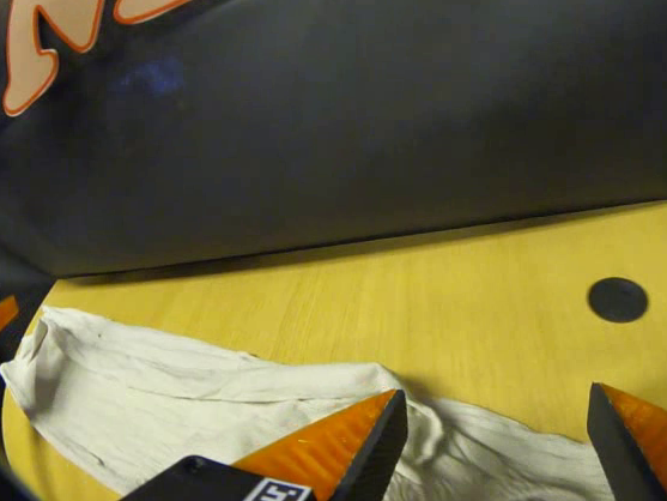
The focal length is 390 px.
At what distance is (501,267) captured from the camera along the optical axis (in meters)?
0.329

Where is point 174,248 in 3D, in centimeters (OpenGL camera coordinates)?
(-20.7, 0.0, -45.8)

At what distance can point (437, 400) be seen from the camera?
0.821ft

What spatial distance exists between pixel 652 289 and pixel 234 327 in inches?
15.97

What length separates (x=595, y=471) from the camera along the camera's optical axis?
0.520 ft

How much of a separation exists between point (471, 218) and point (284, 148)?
198 millimetres

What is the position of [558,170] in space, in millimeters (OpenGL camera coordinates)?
(203, 85, -300)

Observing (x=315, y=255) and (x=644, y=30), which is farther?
(x=315, y=255)

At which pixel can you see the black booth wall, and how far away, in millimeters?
(394, 106), 282 millimeters

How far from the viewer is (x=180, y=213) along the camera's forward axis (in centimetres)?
40.7

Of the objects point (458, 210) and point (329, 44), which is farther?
point (458, 210)

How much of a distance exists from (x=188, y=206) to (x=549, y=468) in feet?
1.350

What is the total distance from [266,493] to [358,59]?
0.953 ft

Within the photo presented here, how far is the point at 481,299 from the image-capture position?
309 mm

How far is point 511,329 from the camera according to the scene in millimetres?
274

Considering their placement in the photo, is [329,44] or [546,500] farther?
[329,44]

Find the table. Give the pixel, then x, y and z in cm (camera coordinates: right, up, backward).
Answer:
(466, 309), at (11.0, -5.8, -30.7)

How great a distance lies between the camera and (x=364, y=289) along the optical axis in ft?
1.220

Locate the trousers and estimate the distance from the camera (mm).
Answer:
[202,387], 339 mm

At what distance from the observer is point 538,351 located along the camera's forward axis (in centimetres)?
24.8
